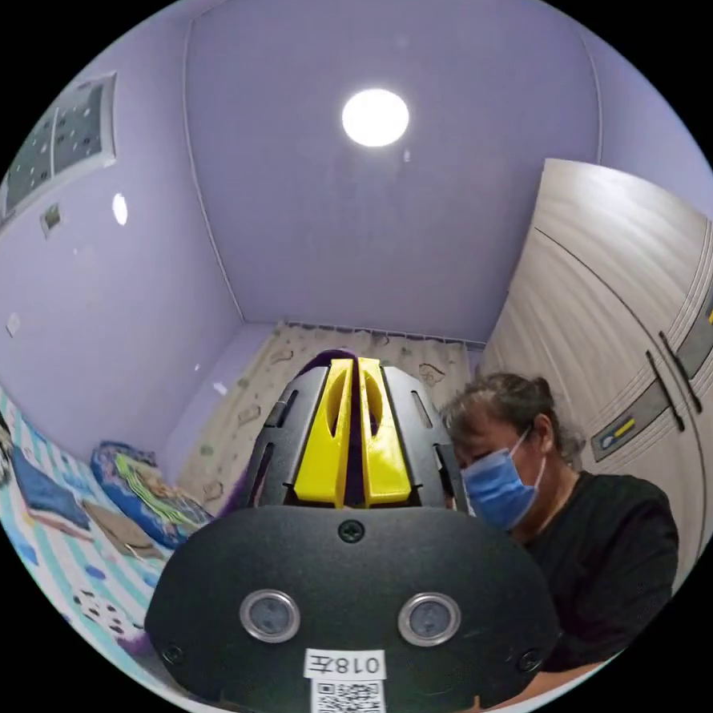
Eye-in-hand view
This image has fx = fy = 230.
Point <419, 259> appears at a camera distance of 1.93 m.
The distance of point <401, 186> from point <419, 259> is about 0.69 m.
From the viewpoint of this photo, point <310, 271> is 2.25 m away.
